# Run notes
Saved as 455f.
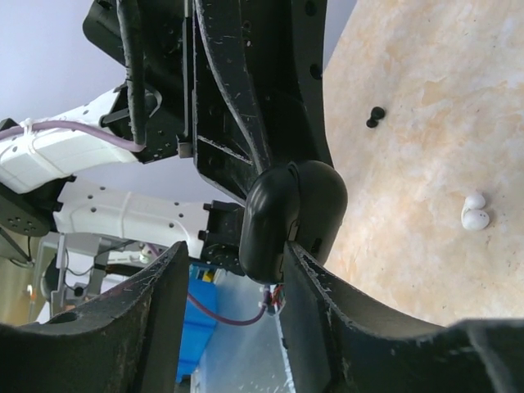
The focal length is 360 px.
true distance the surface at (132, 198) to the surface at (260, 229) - 37 centimetres.
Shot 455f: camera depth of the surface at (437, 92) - 36 centimetres.
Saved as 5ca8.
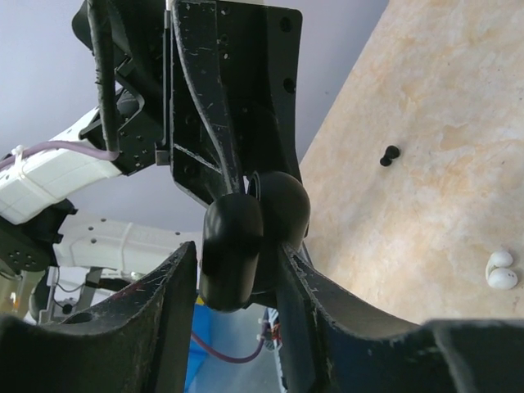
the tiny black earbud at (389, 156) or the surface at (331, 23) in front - The tiny black earbud at (389, 156).
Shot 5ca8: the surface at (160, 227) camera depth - 81 centimetres.
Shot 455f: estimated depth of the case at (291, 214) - 14 centimetres.
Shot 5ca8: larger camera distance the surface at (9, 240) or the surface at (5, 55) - The surface at (5, 55).
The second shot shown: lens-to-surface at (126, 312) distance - 7 centimetres.
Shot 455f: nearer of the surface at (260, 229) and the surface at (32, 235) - The surface at (260, 229).
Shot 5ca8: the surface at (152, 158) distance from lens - 31 centimetres.
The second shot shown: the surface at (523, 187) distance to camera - 27 centimetres.
